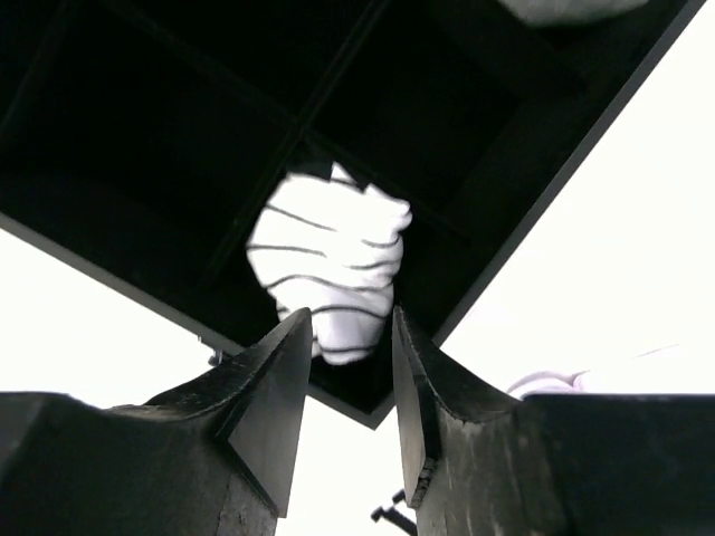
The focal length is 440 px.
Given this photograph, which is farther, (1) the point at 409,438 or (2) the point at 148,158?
(2) the point at 148,158

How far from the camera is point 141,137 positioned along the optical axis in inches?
8.11

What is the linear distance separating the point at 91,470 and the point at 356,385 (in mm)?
144

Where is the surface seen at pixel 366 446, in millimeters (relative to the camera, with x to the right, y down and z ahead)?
(0, 110, 266)

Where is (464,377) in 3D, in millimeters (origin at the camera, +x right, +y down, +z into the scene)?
(19, 22, 88)

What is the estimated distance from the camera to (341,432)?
26.2 centimetres

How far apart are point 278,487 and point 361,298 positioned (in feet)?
0.273

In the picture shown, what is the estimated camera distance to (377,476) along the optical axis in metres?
0.273

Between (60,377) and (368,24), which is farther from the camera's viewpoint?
(60,377)

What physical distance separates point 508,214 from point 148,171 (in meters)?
0.167

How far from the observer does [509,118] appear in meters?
0.217

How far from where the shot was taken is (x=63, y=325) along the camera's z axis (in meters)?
0.229

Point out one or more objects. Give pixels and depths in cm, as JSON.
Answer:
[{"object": "black box", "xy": [135, 247], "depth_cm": 17.2}]

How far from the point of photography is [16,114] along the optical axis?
0.504 feet

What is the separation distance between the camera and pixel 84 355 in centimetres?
23.5

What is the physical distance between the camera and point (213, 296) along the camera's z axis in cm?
17.6

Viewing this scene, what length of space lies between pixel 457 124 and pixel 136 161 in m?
0.156

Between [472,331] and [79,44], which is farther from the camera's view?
[472,331]
